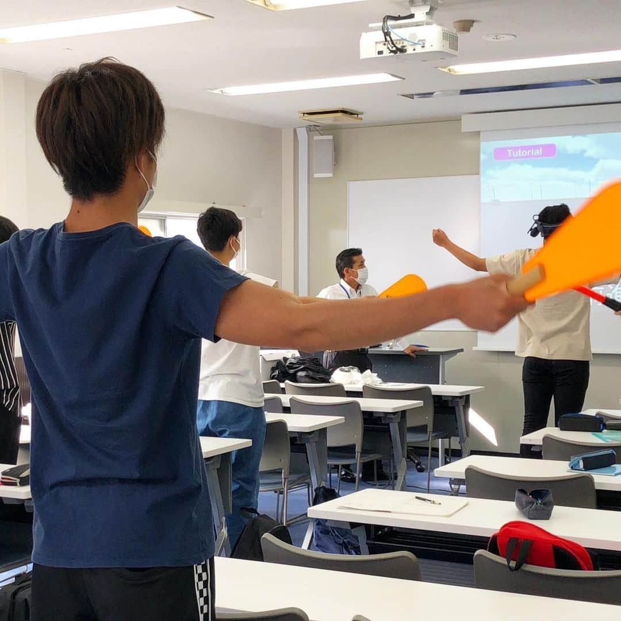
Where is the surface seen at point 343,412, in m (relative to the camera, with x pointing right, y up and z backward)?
(0.21, -0.64, -5.53)

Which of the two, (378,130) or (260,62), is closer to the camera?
(260,62)

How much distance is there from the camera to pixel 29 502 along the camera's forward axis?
10.8 ft

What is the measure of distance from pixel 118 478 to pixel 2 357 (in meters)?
2.27

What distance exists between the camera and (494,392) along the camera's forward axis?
347 inches

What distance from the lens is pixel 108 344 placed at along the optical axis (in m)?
1.21

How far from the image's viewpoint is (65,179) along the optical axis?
4.17ft

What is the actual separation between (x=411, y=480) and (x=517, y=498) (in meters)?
4.68

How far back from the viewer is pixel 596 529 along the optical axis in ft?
8.53

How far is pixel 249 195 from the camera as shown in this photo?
9320mm

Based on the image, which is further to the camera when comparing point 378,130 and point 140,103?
point 378,130

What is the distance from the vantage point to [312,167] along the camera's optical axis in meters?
9.73

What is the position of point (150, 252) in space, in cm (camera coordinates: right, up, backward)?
(-22, 8, -119)

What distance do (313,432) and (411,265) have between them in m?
4.40

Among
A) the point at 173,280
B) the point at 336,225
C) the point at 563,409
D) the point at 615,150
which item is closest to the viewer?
the point at 173,280

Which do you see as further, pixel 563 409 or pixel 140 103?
pixel 563 409

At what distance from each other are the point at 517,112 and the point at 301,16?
146 inches

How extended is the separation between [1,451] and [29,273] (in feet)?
7.83

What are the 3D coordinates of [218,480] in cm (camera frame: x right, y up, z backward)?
(-41, -76, -392)

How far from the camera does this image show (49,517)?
1.24m

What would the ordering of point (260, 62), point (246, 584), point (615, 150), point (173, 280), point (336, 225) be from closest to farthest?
point (173, 280) < point (246, 584) < point (260, 62) < point (615, 150) < point (336, 225)

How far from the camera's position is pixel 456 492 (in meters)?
4.83

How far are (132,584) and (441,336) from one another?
7.94 m
